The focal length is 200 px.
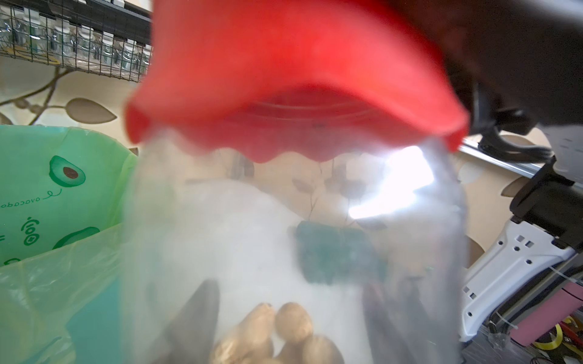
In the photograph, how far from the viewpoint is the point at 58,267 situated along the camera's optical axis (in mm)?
134

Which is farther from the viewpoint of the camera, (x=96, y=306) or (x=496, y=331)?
(x=496, y=331)

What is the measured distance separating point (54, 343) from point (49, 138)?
24.5cm

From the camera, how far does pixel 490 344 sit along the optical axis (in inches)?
20.87

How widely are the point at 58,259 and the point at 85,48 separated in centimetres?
30.6

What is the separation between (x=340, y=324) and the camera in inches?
9.11

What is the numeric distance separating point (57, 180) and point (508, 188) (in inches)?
35.60

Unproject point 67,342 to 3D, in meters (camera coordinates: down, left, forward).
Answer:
(0.097, 0.143, 0.130)

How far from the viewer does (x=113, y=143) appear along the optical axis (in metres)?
0.27

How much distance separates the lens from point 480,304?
31.9 centimetres

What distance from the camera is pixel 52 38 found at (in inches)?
10.30

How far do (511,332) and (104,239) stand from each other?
36.40 inches

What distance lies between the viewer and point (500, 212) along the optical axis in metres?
0.54

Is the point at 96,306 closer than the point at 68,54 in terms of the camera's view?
Yes

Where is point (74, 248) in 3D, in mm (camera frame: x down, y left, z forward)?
(44, 150, 140)

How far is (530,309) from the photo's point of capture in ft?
1.73

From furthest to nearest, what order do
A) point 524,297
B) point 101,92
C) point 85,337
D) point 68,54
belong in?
point 524,297 > point 101,92 > point 68,54 > point 85,337

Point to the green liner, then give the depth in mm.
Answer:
[78, 205], 301 mm
